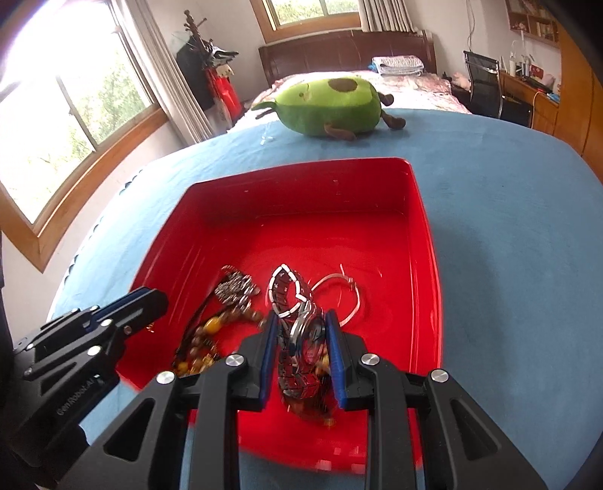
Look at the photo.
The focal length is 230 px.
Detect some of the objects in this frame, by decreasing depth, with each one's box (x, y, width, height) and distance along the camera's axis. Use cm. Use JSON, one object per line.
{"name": "green plush toy", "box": [251, 77, 155, 64], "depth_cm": 30.0}
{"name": "red plastic bin", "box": [118, 158, 324, 315], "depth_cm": 23.8}
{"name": "silver metal jewelry", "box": [214, 265, 46, 47], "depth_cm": 21.9}
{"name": "silver metal jewelry", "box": [289, 301, 32, 54], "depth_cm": 10.8}

